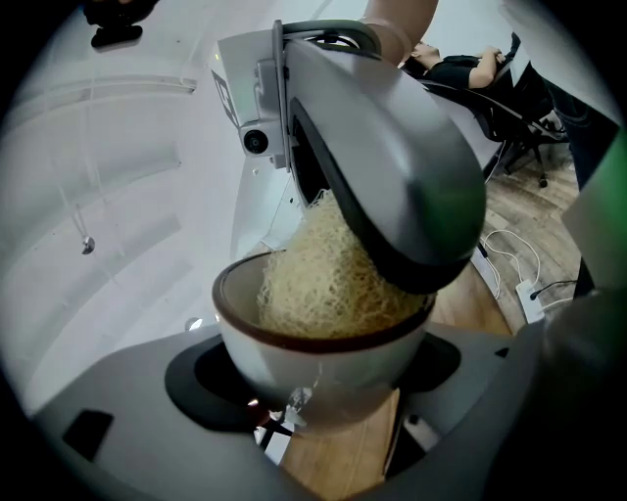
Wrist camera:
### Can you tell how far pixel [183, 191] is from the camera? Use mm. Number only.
2075

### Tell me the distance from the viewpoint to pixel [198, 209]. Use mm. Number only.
2200

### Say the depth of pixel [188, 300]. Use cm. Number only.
343.5

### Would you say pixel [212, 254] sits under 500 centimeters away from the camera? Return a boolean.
true

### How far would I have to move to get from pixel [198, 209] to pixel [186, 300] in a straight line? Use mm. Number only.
3015

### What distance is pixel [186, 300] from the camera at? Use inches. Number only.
132.5

